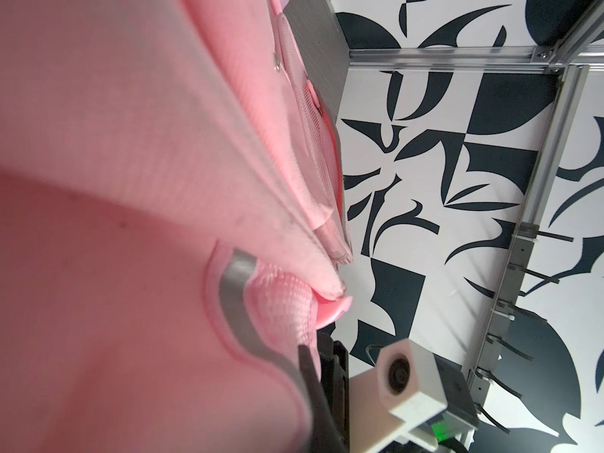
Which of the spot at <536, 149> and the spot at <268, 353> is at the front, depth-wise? the spot at <268, 353>
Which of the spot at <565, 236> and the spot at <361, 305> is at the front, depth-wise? the spot at <565, 236>
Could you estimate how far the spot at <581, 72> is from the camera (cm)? roughly 50.6 cm
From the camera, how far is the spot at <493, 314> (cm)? roughly 57.1 cm
